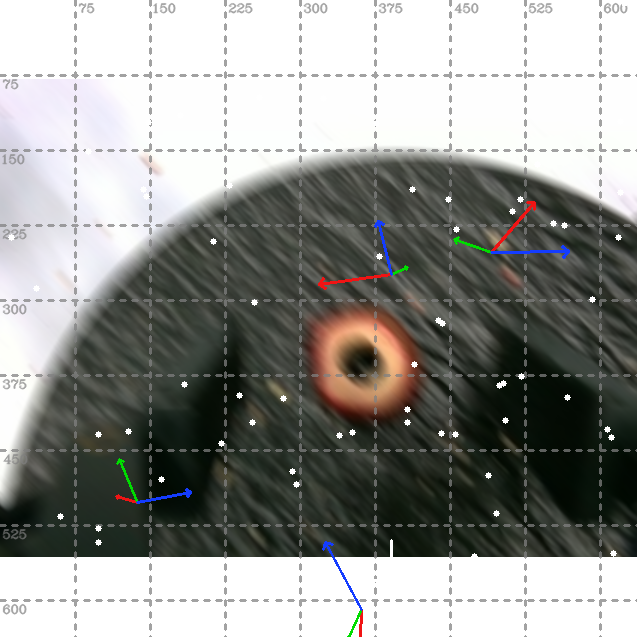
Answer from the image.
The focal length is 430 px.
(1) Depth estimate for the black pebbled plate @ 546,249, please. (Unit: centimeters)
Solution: 11.9
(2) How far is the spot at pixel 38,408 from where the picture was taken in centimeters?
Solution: 13.0
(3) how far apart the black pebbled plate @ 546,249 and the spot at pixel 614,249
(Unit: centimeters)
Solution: 1.7
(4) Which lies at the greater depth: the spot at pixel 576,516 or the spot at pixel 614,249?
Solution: spot at pixel 614,249
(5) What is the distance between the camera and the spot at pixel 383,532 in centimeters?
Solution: 11.8
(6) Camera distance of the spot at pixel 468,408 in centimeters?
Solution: 12.0
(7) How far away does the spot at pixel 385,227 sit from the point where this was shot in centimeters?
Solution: 13.0
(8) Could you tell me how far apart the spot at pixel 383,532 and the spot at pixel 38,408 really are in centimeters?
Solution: 10.7
